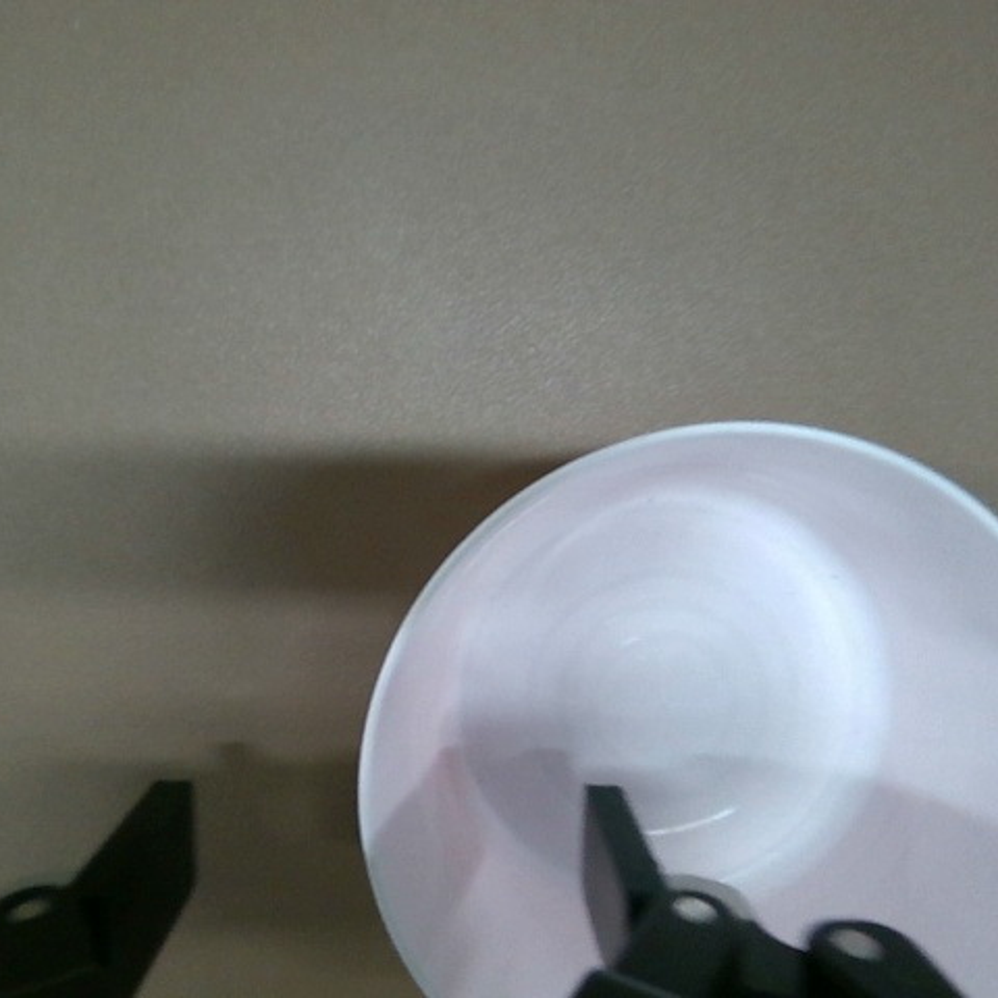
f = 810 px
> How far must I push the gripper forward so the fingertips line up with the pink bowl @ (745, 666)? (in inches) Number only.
0.4
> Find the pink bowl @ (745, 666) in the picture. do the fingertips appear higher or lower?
lower
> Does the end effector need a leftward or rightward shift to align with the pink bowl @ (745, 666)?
right
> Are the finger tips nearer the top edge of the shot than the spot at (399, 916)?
yes
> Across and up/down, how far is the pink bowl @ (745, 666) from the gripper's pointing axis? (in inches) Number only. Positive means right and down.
(3.0, -1.1)
